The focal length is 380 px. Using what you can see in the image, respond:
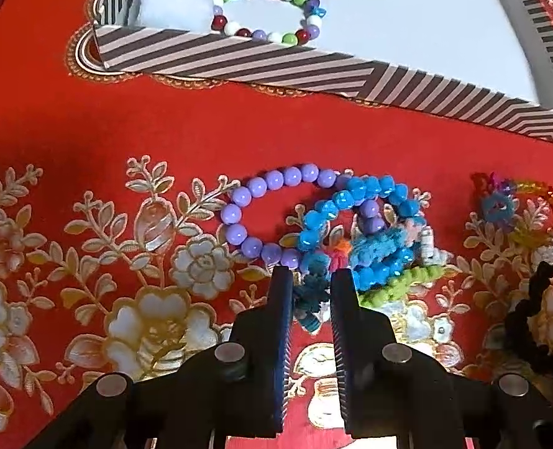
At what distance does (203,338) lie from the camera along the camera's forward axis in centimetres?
16.0

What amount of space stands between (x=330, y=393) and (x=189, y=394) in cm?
11.1

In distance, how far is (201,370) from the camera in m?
0.074

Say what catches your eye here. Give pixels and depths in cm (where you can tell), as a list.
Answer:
- rainbow bracelet (530, 207)
- red floral cloth (127, 169): 17.7 cm
- multicolour bead bracelet (271, 11)
- striped box (314, 75): 18.8 cm
- black scrunchie (550, 318): 19.0 cm
- blue star-bead bracelet (311, 303)

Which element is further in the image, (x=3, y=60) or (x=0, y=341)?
(x=3, y=60)

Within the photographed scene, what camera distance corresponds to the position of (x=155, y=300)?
162 mm

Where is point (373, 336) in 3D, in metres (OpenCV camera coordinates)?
(0.022, 0.026, 0.085)

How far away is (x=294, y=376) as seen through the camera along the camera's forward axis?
0.530 feet

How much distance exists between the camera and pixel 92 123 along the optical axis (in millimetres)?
180

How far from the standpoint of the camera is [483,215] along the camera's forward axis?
202 millimetres

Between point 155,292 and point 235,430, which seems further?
point 155,292

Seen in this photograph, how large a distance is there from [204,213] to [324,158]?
6.8 cm

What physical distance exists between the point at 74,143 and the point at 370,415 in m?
0.181

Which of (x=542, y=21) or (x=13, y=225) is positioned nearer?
(x=13, y=225)

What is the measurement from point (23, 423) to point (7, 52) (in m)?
0.214

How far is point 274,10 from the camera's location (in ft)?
0.722

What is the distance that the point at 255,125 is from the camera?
7.69 inches

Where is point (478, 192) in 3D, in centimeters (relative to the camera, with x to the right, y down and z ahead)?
(12.1, -1.8, 20.8)
